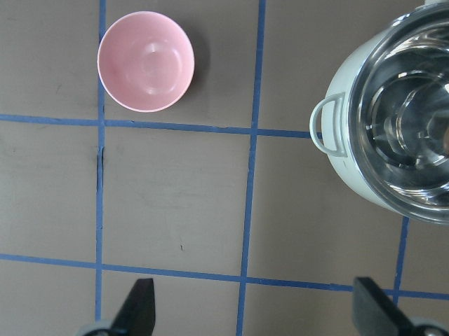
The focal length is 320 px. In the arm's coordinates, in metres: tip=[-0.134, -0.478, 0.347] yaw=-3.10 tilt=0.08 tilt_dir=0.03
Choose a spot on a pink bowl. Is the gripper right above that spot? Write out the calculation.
Pink bowl: pixel (145, 61)
Where the gripper would land: (252, 182)
Error right in the image: about -0.158 m
Error up in the image: about 0.187 m
Image right, in the arm's axes = (cos(yaw), sin(yaw)) = (cos(-3.10), sin(-3.10)) = (-0.999, -0.042)
Image up, in the arm's axes = (-sin(yaw), cos(yaw)) = (0.042, -0.999)
Move = error right * image right + error up * image up = -0.158 * (-0.999, -0.042) + 0.187 * (0.042, -0.999) = (0.166, -0.180) m
Target = tip + move = (-0.134, -0.478) + (0.166, -0.180) = (0.032, -0.658) m
Distance to move = sqrt(0.166^2 + (-0.180)^2) = 0.245 m
Lined up (within 0.02 m)? 0.245 >= 0.02, so no
